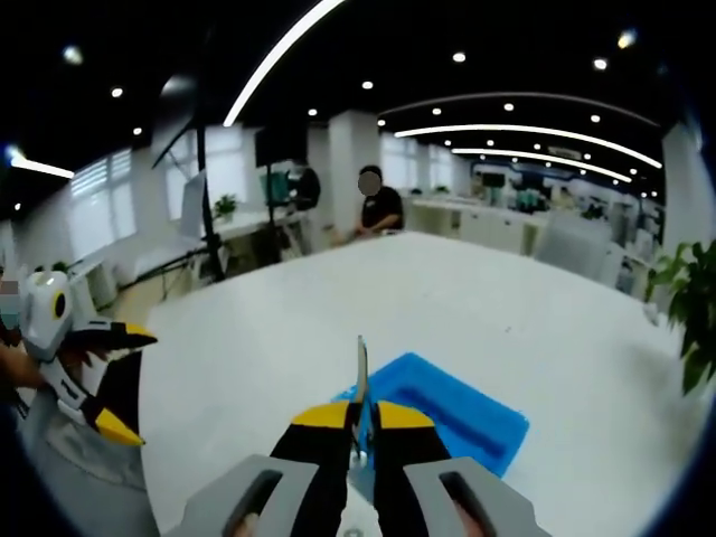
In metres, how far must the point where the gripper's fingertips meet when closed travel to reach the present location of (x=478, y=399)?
0.15

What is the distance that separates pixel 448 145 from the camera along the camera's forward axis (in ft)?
15.70

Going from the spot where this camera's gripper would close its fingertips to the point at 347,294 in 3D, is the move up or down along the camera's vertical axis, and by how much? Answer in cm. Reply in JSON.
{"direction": "up", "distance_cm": 4.0}

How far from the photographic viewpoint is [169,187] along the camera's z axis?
9.284ft

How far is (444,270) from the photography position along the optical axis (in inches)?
26.25

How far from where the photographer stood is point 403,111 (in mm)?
3522

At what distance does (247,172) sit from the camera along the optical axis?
3525 mm

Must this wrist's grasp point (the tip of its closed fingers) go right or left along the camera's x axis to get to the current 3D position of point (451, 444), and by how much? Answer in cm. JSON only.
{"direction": "right", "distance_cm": 9.3}

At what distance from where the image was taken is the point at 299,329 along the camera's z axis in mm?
423

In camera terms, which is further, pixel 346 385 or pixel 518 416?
pixel 346 385

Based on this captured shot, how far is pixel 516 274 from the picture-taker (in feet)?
2.04

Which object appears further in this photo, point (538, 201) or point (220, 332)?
point (538, 201)

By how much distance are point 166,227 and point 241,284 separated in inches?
157.59

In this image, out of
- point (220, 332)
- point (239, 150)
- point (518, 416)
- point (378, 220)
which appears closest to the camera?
point (518, 416)

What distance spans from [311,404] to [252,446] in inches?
3.78

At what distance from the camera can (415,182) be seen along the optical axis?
17.085ft

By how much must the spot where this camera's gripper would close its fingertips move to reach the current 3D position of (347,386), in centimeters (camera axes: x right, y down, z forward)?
(-2.3, 7.4, 17.1)

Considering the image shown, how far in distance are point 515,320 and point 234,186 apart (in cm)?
438.0

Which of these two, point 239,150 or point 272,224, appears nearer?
point 272,224

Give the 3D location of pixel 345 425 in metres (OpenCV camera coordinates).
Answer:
(-0.006, 0.052, 0.077)

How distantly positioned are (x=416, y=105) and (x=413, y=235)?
3312 mm

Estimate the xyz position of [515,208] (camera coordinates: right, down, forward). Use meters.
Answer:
(3.121, -1.556, 3.885)

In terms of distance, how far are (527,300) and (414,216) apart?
9.512 feet

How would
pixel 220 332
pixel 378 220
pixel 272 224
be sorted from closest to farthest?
pixel 220 332
pixel 272 224
pixel 378 220

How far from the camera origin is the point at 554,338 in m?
0.34

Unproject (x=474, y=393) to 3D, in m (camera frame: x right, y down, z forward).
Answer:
(0.118, 0.112, 0.207)

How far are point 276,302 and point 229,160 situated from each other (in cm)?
410.2
